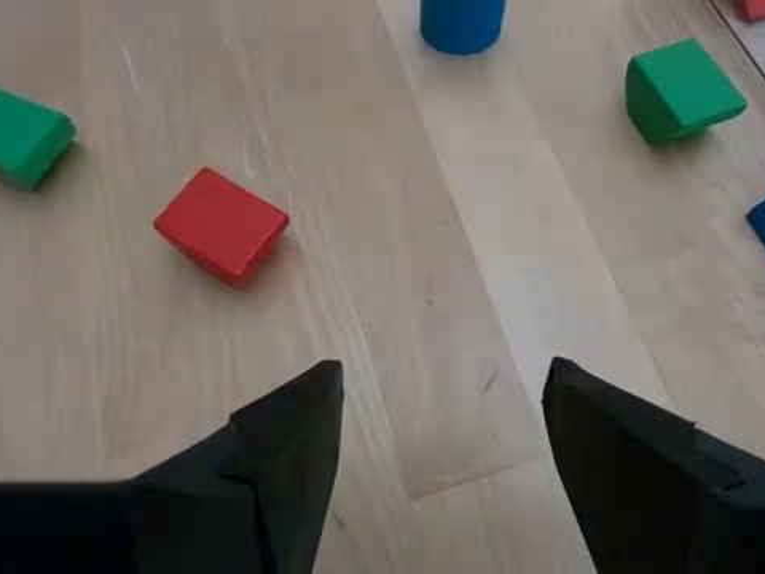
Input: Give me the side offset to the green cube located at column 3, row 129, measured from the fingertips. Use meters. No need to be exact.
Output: left 0.16 meters
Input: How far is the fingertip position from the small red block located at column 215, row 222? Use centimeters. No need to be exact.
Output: 11 centimeters
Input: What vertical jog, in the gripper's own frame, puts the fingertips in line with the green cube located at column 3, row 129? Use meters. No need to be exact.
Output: up 0.04 meters
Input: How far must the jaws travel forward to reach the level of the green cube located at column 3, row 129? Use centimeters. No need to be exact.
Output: 11 centimeters
